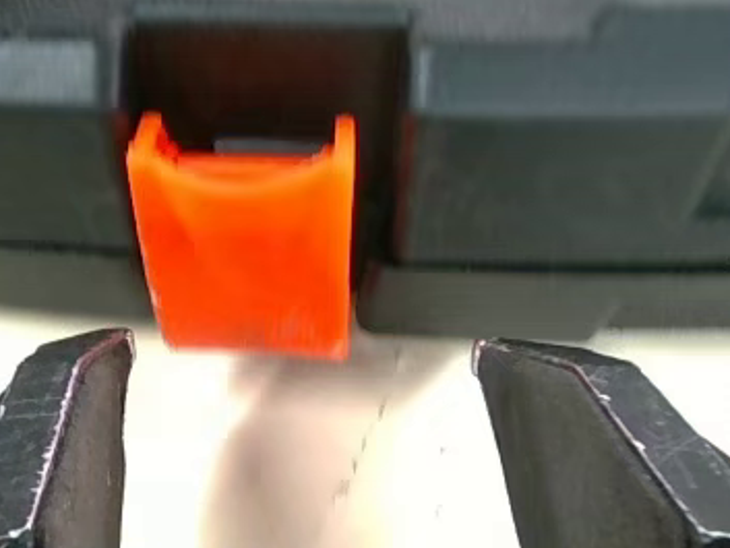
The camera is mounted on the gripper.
What is the Euclidean distance between pixel <369, 383> and pixel <73, 398>? Use centimetres. Just the number.
6.9

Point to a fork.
not in view

Where along the depth axis is the orange latch, counting from the camera? Use centimetres. Just the number.
9.7

Are the camera and pixel <381, 412> more than 32cm apart?
no

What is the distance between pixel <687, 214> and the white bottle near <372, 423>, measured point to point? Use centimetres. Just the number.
not visible

